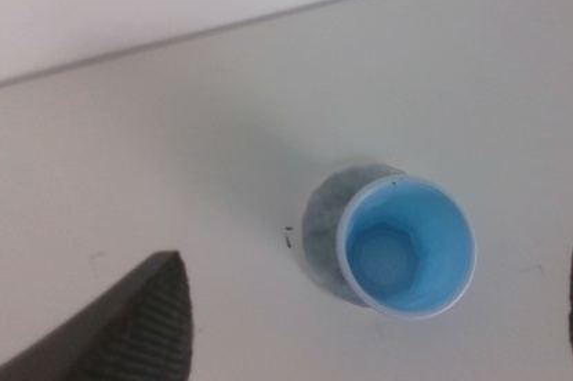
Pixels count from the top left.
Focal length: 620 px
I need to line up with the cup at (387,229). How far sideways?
right: 1.1 centimeters
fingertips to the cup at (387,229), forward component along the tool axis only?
about 24.2 centimeters
